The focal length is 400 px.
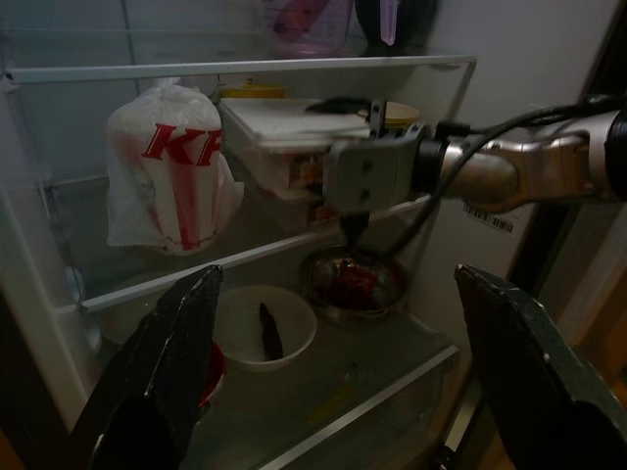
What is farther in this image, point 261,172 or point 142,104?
point 261,172

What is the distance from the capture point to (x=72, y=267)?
14.19 inches

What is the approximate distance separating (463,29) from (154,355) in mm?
530

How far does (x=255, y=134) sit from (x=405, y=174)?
0.18 m

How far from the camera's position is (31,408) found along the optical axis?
21.5 centimetres

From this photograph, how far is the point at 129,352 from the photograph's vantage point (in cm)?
7.4

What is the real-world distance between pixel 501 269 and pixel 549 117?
29.2cm

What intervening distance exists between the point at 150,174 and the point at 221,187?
0.228 ft

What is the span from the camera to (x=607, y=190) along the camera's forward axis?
9.37 inches

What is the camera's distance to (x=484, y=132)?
0.926ft

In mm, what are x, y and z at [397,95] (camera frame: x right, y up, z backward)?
(116, 196, -573)

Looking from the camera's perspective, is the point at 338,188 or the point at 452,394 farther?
the point at 452,394

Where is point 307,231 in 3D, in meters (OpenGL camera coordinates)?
(-0.011, -0.001, -0.448)

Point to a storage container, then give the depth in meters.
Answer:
(285, 137), 0.393 meters

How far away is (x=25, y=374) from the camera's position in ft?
0.67

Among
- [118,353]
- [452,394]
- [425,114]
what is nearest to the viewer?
[118,353]

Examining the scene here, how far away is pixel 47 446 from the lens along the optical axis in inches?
8.91

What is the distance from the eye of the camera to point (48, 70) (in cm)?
25.6
